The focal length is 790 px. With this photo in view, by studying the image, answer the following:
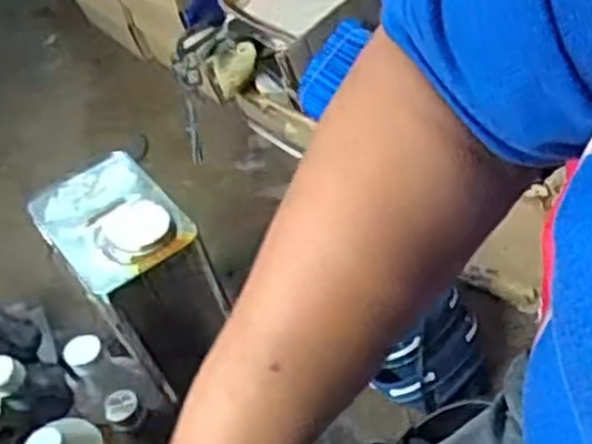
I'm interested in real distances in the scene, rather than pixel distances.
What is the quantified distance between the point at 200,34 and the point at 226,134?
0.164 metres

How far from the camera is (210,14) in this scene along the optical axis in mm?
1085

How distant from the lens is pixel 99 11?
1.308 m

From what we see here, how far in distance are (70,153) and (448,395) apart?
663mm

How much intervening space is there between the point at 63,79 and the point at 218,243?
0.412 m

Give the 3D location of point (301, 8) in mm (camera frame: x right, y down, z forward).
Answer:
(17, -295, 1146)

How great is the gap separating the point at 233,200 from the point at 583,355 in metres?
0.903

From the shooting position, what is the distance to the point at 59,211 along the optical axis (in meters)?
0.822

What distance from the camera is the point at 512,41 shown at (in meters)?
0.264

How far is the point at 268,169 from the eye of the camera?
43.99 inches

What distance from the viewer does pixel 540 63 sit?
10.26 inches

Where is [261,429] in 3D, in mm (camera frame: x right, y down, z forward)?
(-11, 78, 305)

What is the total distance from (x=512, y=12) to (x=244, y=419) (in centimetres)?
17.6

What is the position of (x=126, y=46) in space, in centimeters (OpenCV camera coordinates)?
(-24.3, -26.6, 132.8)

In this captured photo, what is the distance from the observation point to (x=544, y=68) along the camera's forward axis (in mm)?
260

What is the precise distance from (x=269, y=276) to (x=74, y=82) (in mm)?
1019

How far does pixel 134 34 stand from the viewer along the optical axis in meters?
1.259

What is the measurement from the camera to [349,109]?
0.331 m
